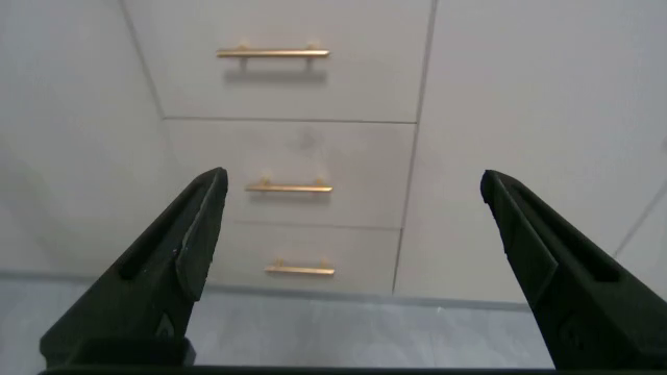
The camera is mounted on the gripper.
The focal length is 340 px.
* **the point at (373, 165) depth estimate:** 57.6 centimeters
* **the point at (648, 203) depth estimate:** 58.6 centimeters
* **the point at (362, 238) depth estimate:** 68.7 centimeters
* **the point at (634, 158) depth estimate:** 53.2 centimeters
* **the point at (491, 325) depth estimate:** 81.8 centimeters
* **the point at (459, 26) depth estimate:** 43.7 centimeters
